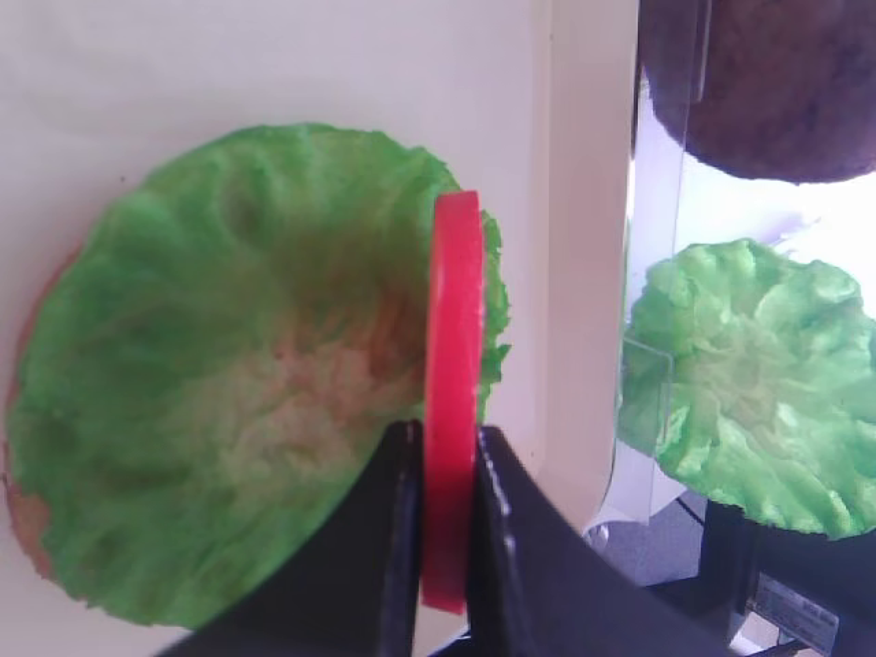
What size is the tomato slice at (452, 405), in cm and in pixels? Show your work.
Actual size ≈ 6.6 cm
Edges: (444, 610), (461, 193)
Size in the image = √((461 - 444)² + (610 - 193)²) = 417 px
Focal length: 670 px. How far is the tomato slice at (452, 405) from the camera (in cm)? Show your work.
Distance from the camera = focal length · actual size / size in the image = 670 · 6.6 / 417 = 10.6 cm
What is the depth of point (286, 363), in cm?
14.8
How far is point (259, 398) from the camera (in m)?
0.146
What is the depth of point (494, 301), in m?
0.183
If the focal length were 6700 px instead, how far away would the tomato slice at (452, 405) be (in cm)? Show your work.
Distance from the camera = focal length · actual size / size in the image = 6700 · 6.6 / 417 = 106.0 cm
